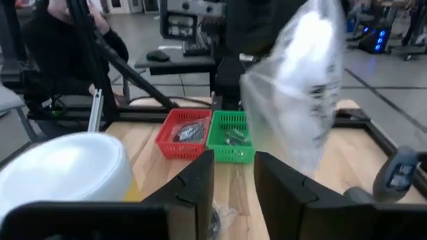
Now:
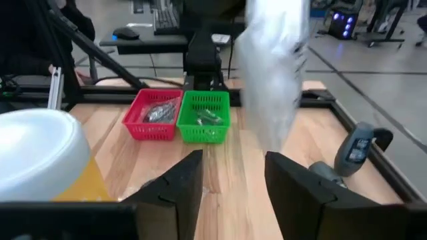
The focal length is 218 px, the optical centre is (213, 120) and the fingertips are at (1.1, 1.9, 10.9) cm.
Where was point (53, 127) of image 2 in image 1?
[102, 150]
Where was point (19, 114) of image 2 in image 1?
[73, 137]
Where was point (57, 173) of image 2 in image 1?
[106, 193]
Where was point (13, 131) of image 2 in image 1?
[68, 152]
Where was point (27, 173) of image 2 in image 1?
[82, 193]
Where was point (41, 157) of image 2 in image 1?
[93, 178]
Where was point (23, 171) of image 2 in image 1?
[79, 191]
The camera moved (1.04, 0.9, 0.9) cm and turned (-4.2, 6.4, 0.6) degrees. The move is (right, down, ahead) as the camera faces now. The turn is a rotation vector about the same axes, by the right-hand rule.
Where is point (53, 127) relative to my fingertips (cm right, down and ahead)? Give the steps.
In image 1: (102, 150)
Lens distortion: small
Corrected for the turn = (102, 150) rotated by (4.2, -6.4, -0.6) degrees = (71, 137)
Shift in x = 71 - 53 = 18 px
Pixels from centre = 71 - 213 = -142 px
Depth = (focal length × move right - pixels from centre × move ahead) / shift = (218 × 1.04 - (-142) × 0.9) / 18 = (226.72 - (-127.8)) / 18 = 354.52 / 18 = 19.7 cm
Right of the camera = (x - centre x) × depth / focal length = (53 - 213) × 19.7 / 218 = -14.5 cm
Down from the camera = (y - centre y) × depth / focal length = (127 - 120) × 19.7 / 218 = 0.6 cm
Offset = (right, down, depth) - fingertips = (-14.5, 0.6, 19.7) - (1.1, 1.9, 10.9) = (-15.6, -1.3, 8.8) cm
Between the fingers? no
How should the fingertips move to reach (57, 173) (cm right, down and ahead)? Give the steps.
In image 1: (106, 193)
Lens distortion: small
Corrected for the turn = (106, 193) rotated by (4.2, -6.4, -0.6) degrees = (78, 181)
Shift in x = 78 - 57 = 21 px
Pixels from centre = 78 - 213 = -135 px
Depth = (focal length × move right - pixels from centre × move ahead) / shift = (218 × 1.04 - (-135) × 0.9) / 21 = (226.72 - (-121.5)) / 21 = 348.22 / 21 = 16.6 cm
Right of the camera ≈ -12.1 cm
Down from the camera ≈ 4.0 cm
Offset = (right, down, depth) - fingertips = (-12.1, 4.0, 16.6) - (1.1, 1.9, 10.9) = (-13.2, 2.1, 5.7) cm
Between the fingers? no
